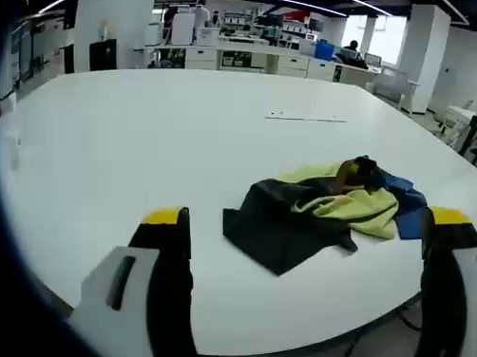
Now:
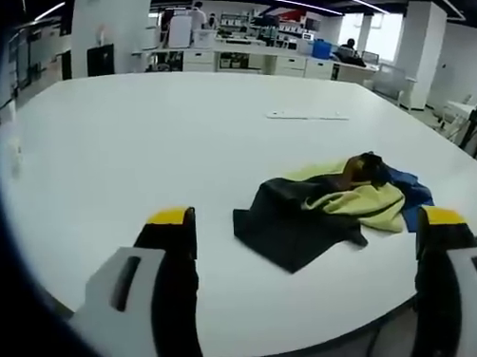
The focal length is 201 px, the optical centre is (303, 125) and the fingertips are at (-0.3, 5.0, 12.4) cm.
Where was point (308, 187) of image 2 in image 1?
[300, 190]
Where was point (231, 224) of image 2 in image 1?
[220, 223]
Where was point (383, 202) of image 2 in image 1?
[376, 208]
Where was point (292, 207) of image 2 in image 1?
[281, 209]
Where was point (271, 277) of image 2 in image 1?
[259, 279]
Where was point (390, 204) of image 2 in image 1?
[382, 210]
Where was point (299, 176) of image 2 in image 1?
[292, 178]
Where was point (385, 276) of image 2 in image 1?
[374, 283]
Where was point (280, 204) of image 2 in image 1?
[270, 206]
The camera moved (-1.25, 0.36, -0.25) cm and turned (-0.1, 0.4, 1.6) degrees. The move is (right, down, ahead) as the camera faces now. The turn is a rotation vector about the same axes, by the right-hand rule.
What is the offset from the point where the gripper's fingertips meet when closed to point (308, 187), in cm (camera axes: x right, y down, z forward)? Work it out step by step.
In image 1: (300, 190)
Lens distortion: small
Without the rotation = (300, 190) rotated by (0.1, -0.4, -1.6) degrees = (300, 190)
Shift in x = 300 − 308 = -8 px, too small to triangulate
Depth ≈ 30.2 cm
Right of the camera ≈ 0.9 cm
Down from the camera ≈ 9.6 cm
Offset = (right, down, depth) − fingertips = (0.9, 9.6, 30.2) − (-0.3, 5.0, 12.4) = (1.2, 4.6, 17.8) cm
If I closed now, would that point be between the fingertips? no
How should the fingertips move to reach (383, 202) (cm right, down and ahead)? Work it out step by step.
In image 1: (376, 208)
Lens distortion: too large to triangulate
Depth ≈ 32.1 cm
Right of the camera ≈ 14.4 cm
Down from the camera ≈ 13.8 cm
Offset = (right, down, depth) − fingertips = (14.4, 13.8, 32.1) − (-0.3, 5.0, 12.4) = (14.7, 8.8, 19.7) cm
If I closed now, would that point be between the fingertips? no
